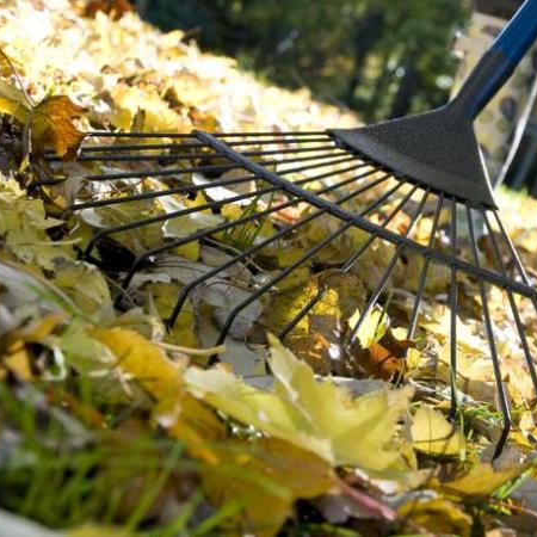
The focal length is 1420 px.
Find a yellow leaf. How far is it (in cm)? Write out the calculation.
Location: (309, 411)
Edges: (185, 375), (395, 434)
Size in the image = √((395 − 185)² + (434 − 375)²) = 218 px
Real size ≈ 12.3 cm
Distance from the camera = focal length × real size / size in the image = 1420 × 12.3 / 218 = 80.1 cm
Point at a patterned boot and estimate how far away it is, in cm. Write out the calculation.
Location: (507, 94)
Edges: (494, 17), (495, 179)
Size in the image = √((495 − 494)² + (179 − 17)²) = 162 px
Real size ≈ 20.2 cm
Distance from the camera = focal length × real size / size in the image = 1420 × 20.2 / 162 = 177.1 cm
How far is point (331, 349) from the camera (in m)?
0.991
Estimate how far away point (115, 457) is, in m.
0.719
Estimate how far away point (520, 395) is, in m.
1.081
